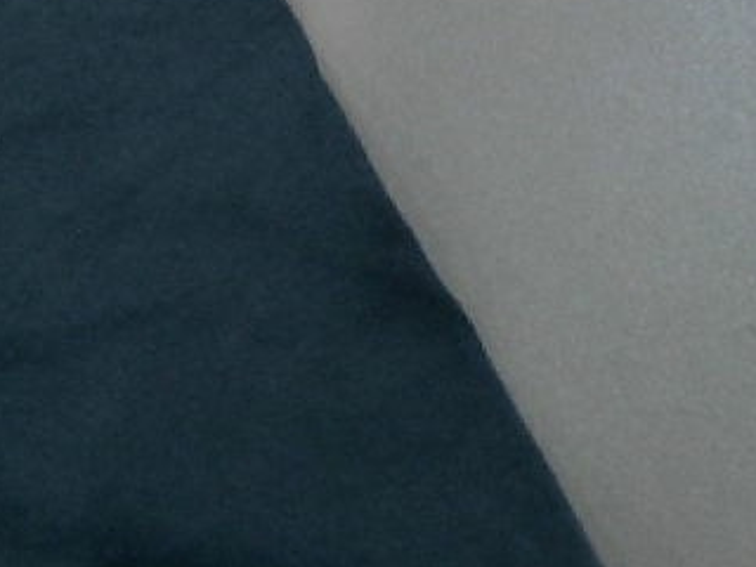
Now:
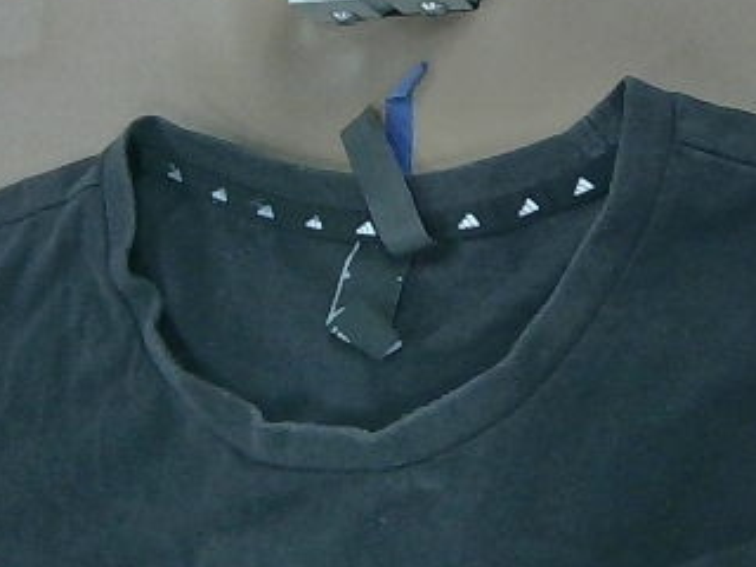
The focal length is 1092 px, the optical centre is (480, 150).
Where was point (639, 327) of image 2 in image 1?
out of view
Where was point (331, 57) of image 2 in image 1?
out of view
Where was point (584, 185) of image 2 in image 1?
out of view
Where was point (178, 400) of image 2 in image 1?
out of view
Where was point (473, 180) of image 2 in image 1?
out of view
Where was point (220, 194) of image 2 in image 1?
out of view
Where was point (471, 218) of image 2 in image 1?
out of view
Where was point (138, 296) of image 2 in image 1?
out of view
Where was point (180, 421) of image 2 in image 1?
out of view
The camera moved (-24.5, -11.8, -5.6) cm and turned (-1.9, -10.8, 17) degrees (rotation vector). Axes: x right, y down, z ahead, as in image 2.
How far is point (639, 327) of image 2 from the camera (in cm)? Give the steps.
In image 1: out of view, so can't triangulate
Depth by eye: about 32.9 cm
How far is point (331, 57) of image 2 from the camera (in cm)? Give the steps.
In image 1: out of view, so can't triangulate
Depth by eye: about 38.4 cm
